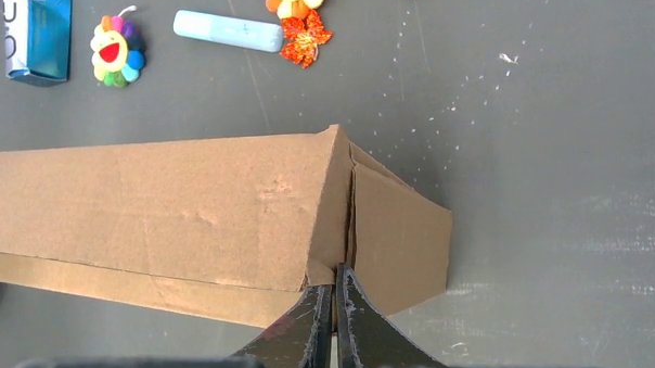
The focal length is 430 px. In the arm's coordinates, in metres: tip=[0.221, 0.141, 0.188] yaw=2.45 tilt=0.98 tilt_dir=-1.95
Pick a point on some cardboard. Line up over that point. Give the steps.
Cardboard: at (213, 228)
Going straight down, the gripper lands at: (368, 270)
Error right in the picture ≈ -0.038 m
Error up in the picture ≈ 0.016 m
Picture right, in the arm's axes = (cos(yaw), sin(yaw)) = (cos(2.45), sin(2.45)) = (-0.770, 0.638)
Picture up, in the arm's axes = (-sin(yaw), cos(yaw)) = (-0.638, -0.770)
Move = error right × picture right + error up × picture up = -0.038 × (-0.770, 0.638) + 0.016 × (-0.638, -0.770) = (0.019, -0.037) m
New position = tip + move = (0.221, 0.141) + (0.019, -0.037) = (0.240, 0.104) m
Distance to move = √(0.019² + (-0.037)²) = 0.042 m
Lined up to begin with (within 0.02 m)? 0.042 ≥ 0.02, so no
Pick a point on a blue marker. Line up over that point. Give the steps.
Blue marker: at (208, 27)
Going straight down, the gripper lands at: (368, 270)
Error right in the picture ≈ -0.207 m
Error up in the picture ≈ 0.203 m
Picture right, in the arm's axes = (cos(yaw), sin(yaw)) = (cos(2.45), sin(2.45)) = (-0.770, 0.638)
Picture up, in the arm's axes = (-sin(yaw), cos(yaw)) = (-0.638, -0.770)
Move = error right × picture right + error up × picture up = -0.207 × (-0.770, 0.638) + 0.203 × (-0.638, -0.770) = (0.030, -0.288) m
New position = tip + move = (0.221, 0.141) + (0.030, -0.288) = (0.251, -0.147) m
Distance to move = √(0.030² + (-0.288)²) = 0.290 m
Lined up to begin with (within 0.02 m)? 0.290 ≥ 0.02, so no
